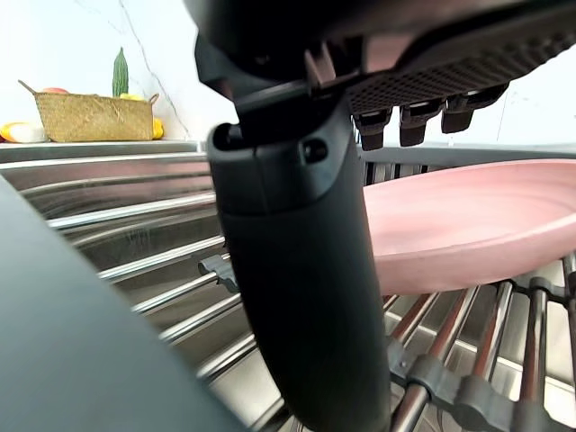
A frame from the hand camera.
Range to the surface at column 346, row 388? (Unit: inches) approximately 2.4 inches
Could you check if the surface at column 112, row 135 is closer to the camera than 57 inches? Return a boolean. true
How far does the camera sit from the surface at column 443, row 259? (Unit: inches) approximately 4.1 inches
